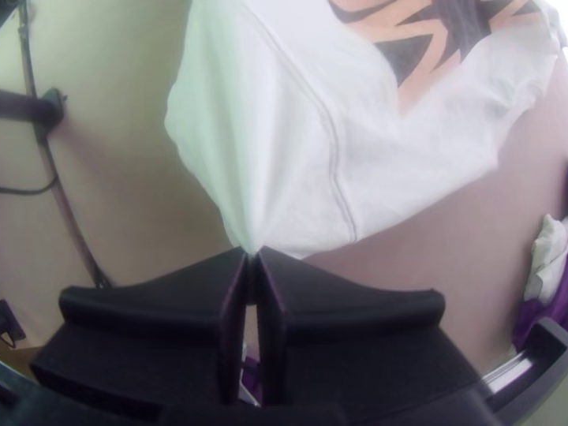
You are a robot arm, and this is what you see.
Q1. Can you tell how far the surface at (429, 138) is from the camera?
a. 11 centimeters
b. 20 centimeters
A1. b

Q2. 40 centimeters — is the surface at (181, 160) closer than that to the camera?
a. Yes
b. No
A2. a

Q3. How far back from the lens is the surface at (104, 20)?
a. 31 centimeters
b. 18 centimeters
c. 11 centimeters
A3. b

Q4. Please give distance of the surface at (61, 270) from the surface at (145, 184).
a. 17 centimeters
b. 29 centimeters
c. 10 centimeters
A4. a

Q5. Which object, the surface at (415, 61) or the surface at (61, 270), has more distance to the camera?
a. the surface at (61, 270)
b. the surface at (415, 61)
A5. a

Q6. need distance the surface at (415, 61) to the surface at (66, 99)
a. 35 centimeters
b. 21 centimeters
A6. a

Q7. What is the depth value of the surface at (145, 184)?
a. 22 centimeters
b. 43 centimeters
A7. a

